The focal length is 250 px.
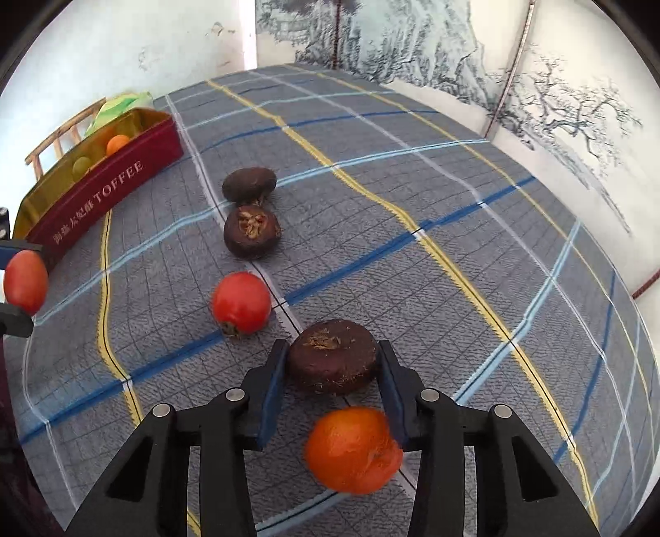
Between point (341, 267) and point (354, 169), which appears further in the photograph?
point (354, 169)

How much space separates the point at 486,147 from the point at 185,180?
419 mm

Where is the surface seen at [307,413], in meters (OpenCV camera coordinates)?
(-0.011, 0.066, 0.112)

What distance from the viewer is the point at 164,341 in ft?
0.40

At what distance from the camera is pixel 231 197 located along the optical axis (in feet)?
0.56

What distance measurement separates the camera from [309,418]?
0.11m

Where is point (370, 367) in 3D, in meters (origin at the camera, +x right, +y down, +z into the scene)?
(0.016, 0.035, 0.097)

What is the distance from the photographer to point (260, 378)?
0.09 meters

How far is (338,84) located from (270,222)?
431mm

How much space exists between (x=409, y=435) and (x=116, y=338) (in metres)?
0.17

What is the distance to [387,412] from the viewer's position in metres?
0.08

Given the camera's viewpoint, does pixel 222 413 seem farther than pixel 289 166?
No

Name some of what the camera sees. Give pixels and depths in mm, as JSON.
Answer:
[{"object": "brown fruit", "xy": [333, 357], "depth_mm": 100}, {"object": "plaid cloth", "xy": [453, 207], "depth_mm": 204}]

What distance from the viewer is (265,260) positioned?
0.515 feet

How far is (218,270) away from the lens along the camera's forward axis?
15.1 centimetres

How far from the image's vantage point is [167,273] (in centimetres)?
14.6

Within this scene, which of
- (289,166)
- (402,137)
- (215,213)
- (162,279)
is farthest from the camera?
(402,137)

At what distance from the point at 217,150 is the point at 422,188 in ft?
0.70
